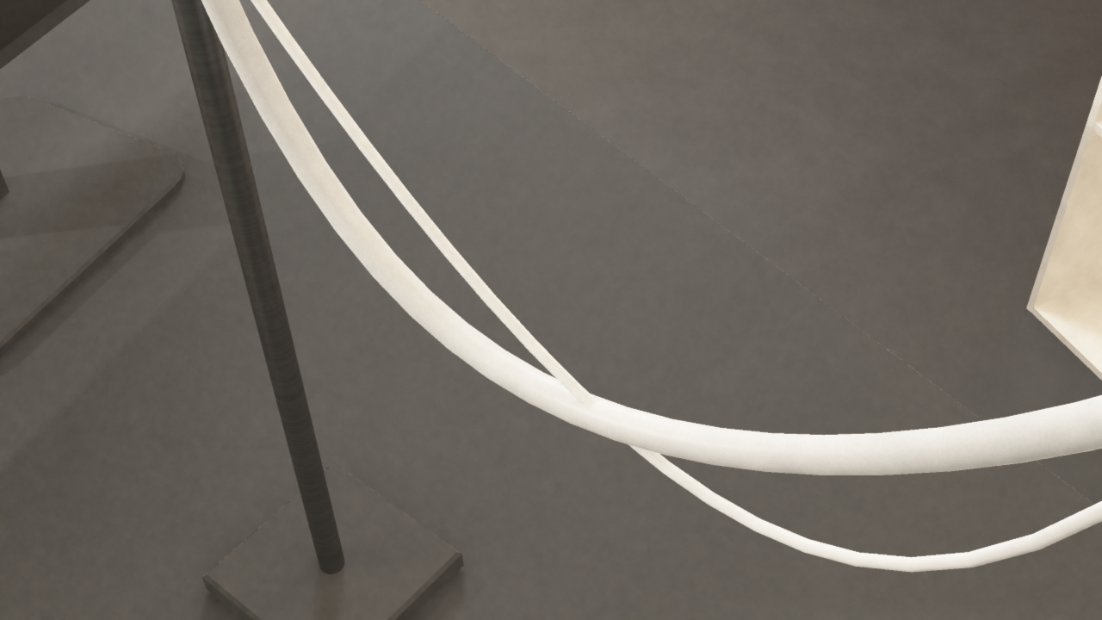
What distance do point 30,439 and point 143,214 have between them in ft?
0.582

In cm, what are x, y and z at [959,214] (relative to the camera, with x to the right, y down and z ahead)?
(53.0, -12.3, 184.9)

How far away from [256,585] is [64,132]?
1.331ft

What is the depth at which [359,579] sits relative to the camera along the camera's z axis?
717mm

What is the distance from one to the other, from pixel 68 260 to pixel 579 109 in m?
1.204

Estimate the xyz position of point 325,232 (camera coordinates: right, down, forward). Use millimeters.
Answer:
(-144, -49, 911)

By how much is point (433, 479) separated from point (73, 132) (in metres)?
0.388

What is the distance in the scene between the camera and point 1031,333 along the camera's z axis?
1.707m

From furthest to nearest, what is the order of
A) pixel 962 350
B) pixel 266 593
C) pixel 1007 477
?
pixel 962 350 > pixel 1007 477 > pixel 266 593

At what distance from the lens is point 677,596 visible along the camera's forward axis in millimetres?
724

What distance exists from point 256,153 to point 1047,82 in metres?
1.415

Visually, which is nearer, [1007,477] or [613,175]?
[1007,477]

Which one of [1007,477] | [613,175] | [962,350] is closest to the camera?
[1007,477]

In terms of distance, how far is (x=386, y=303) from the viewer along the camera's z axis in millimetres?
867

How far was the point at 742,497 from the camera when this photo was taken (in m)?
0.764

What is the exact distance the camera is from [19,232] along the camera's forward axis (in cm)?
90.4

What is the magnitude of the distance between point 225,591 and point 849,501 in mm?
328

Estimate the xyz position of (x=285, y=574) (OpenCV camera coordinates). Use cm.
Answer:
(-13.4, 13.4, 72.1)

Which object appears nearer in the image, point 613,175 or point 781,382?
point 781,382

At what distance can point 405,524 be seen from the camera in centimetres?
73.9

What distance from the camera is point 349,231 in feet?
1.603

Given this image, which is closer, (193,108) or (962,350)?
(193,108)

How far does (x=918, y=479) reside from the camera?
76.9 centimetres
